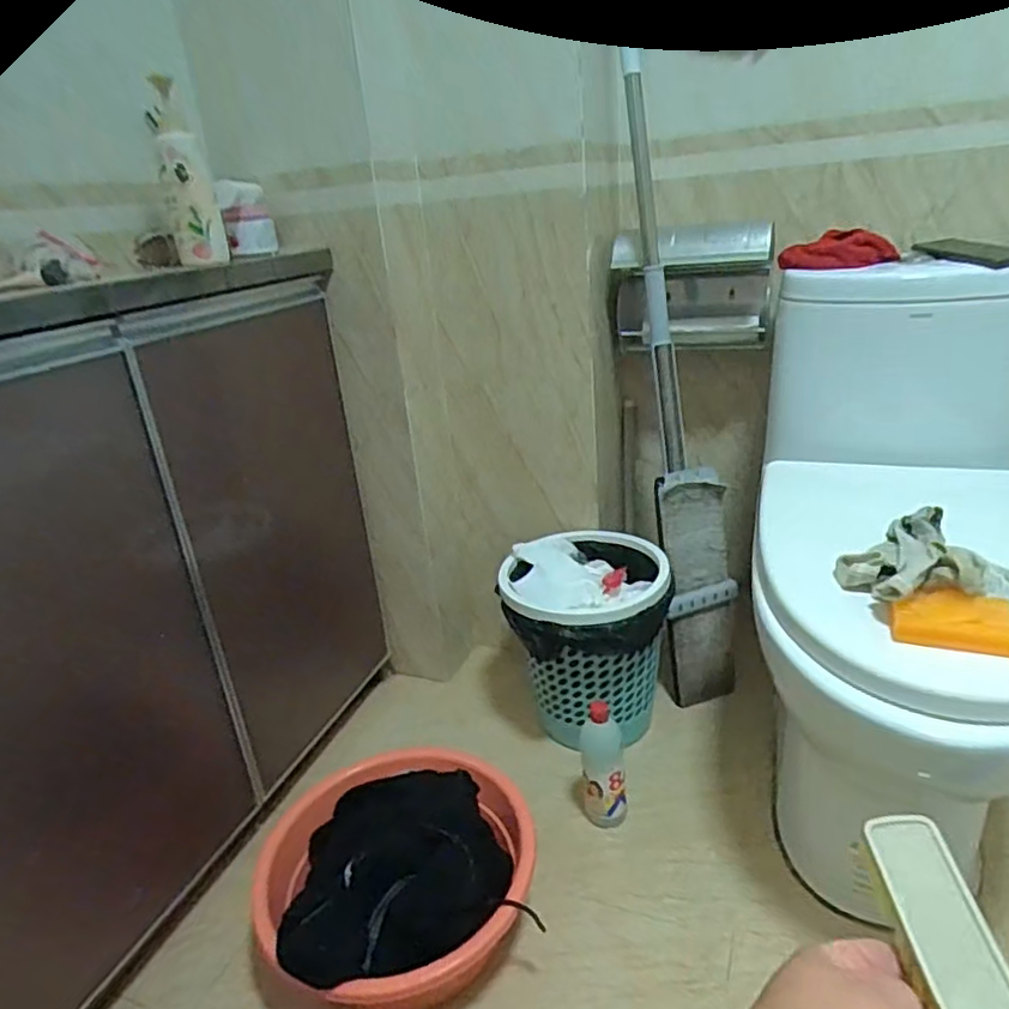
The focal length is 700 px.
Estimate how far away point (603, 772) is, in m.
0.970
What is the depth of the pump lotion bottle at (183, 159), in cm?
87.2
